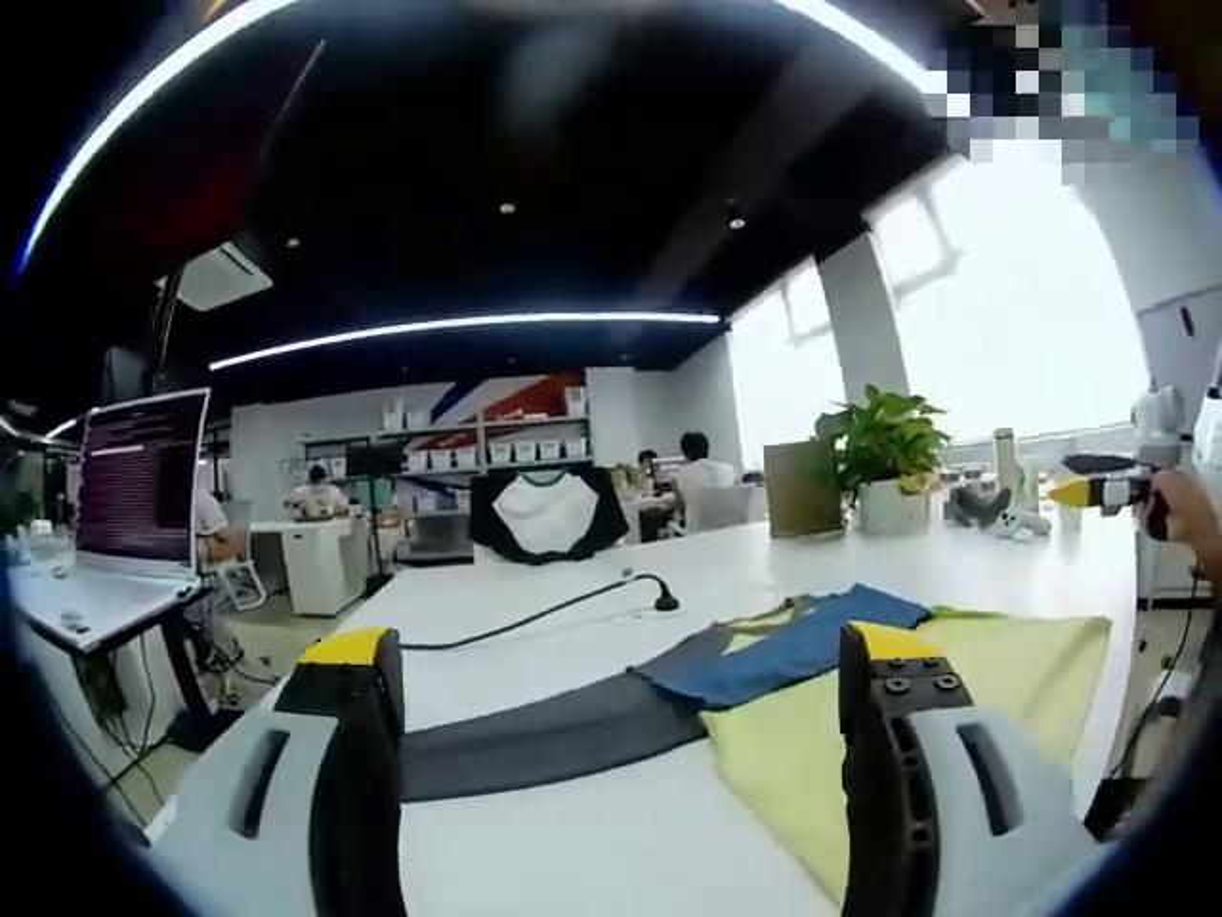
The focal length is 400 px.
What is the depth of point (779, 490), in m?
1.032
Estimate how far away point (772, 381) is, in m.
3.857
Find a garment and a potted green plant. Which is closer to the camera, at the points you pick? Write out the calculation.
Garment: at (566, 516), depth ≈ 120.5 cm
Potted green plant: at (888, 440), depth ≈ 81.4 cm
Compare the depths: 81.4 < 120.5
Closer to the camera: potted green plant
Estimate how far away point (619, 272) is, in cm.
332.7
